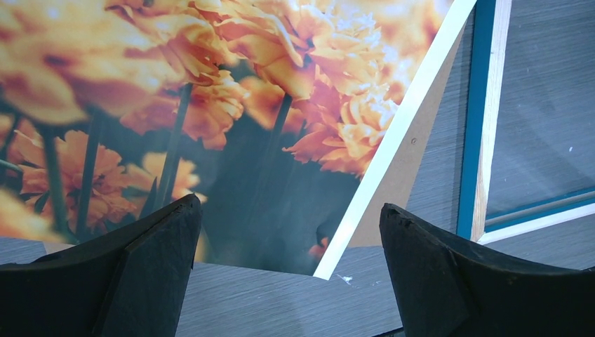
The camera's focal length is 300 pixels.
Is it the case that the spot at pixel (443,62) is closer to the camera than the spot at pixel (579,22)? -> yes
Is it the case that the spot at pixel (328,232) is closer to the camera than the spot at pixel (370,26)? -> no
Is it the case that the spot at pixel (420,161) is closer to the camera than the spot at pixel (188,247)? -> no
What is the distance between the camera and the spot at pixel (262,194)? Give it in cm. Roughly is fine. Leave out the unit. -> 25
